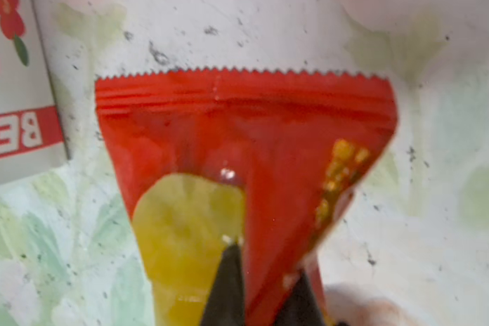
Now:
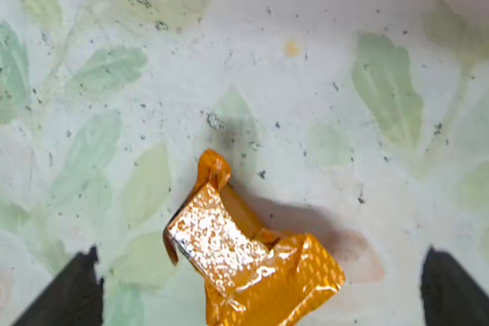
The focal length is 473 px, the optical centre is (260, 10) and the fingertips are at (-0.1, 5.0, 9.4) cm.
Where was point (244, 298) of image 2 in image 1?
out of view
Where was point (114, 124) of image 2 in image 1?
[135, 271]
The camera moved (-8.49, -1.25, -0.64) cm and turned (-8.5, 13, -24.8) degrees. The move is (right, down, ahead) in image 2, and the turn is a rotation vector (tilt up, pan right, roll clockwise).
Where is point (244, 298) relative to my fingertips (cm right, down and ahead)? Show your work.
Same point in image 1: out of view, so can't triangulate
Depth ≈ 21.6 cm
Right of the camera ≈ -0.7 cm
Down from the camera ≈ 12.3 cm
Offset = (right, down, depth) - fingertips = (-0.7, 12.3, 21.6) - (-0.1, 5.0, 9.4) = (-0.6, 7.3, 12.2) cm
Between the fingers? no
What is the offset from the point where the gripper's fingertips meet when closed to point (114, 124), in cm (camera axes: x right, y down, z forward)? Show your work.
Same point in image 1: (135, 271)
Lens distortion: small
Corrected for the turn = (135, 271) rotated by (8.5, -13, 24.8) degrees = (-67, 110)
Shift in x = -67 - 114 = -181 px
Pixels from centre = -67 - 260 = -327 px
Depth = (focal length · move right - pixels from centre · move ahead) / shift = (473 · (-8.49) - (-327) · (-0.64)) / (-181) = (-4015.77 - 209.28) / (-181) = -4225.05 / (-181) = 23.3 cm
Right of the camera ≈ -7.2 cm
Down from the camera ≈ 5.3 cm
Offset = (right, down, depth) - fingertips = (-7.2, 5.3, 23.3) - (-0.1, 5.0, 9.4) = (-7.1, 0.3, 13.9) cm
Between the fingers? no
